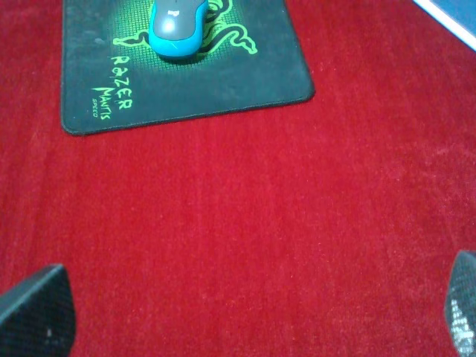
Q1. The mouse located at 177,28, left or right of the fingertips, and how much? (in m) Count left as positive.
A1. +0.066

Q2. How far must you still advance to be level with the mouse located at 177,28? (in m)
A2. 0.370

